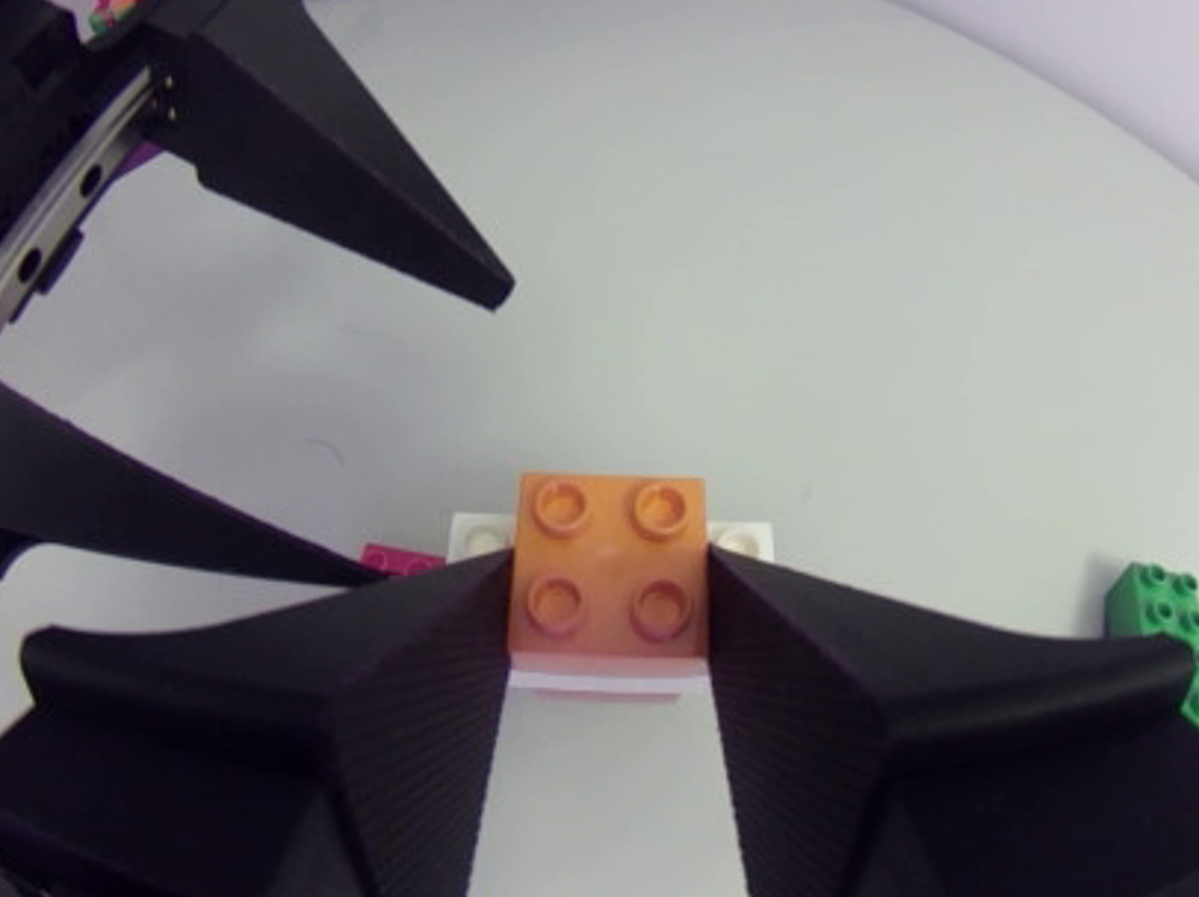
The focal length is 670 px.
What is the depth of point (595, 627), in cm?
10.1
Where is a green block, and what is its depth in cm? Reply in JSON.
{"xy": [1153, 603], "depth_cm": 15.6}
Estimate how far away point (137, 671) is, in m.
0.037
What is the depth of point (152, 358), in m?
0.289
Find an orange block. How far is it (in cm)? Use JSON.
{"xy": [606, 618], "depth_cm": 10.2}
